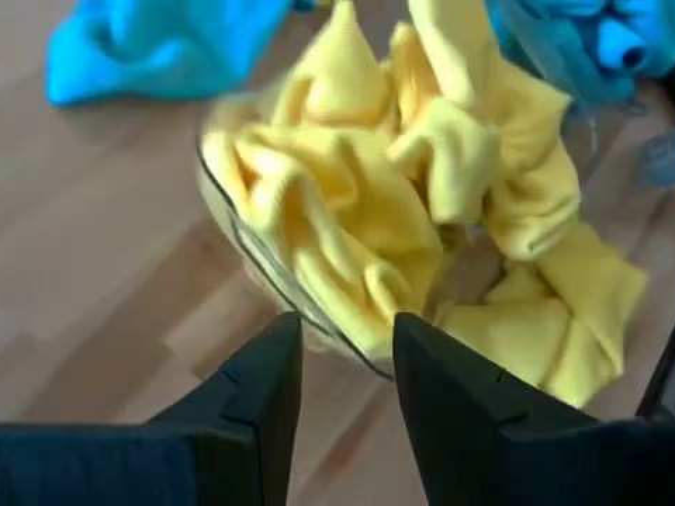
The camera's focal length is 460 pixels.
the towel @ (400, 149) depth from viewpoint = 226 mm
the towel @ (400, 149) lateral displacement = right 33 mm
